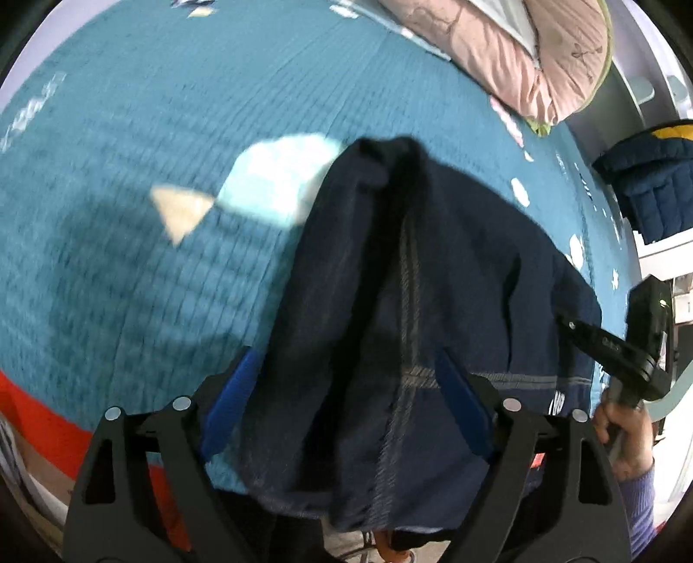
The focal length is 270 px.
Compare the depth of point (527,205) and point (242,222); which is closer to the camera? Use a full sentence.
Depth-wise, of point (527,205) and point (242,222), the nearer is point (242,222).
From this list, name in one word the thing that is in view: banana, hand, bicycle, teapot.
Hand
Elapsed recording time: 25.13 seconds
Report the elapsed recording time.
The elapsed recording time is 25.13 seconds.
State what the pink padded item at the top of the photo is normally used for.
It looks like a pillow or cushion, which is normally used for resting on.
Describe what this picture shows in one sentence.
A dark navy garment with contrast stitching lies on a teal quilted bed cover in front of two black gripper fingers, while a hand on the right holds a black device.
